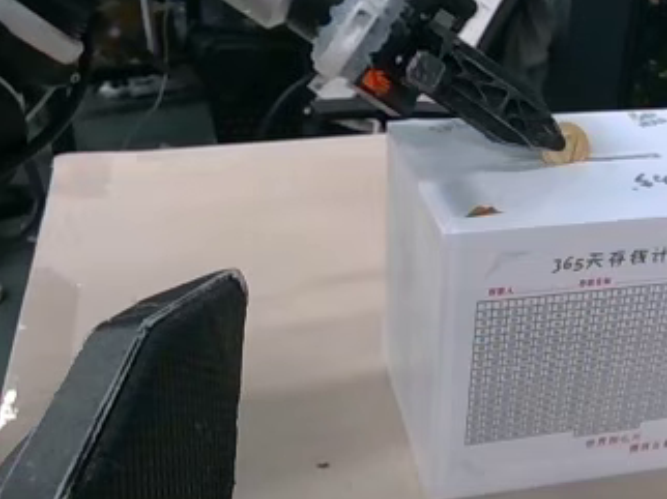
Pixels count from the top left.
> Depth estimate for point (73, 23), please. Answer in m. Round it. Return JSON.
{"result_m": 0.33}
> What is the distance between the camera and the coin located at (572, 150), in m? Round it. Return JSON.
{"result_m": 0.37}
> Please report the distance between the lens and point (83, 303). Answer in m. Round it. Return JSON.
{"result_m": 0.52}
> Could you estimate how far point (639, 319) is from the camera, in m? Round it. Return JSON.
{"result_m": 0.33}
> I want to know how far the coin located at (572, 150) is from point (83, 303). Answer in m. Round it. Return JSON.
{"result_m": 0.31}
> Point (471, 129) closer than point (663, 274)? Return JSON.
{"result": false}
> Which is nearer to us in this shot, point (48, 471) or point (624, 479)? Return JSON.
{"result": "point (48, 471)"}
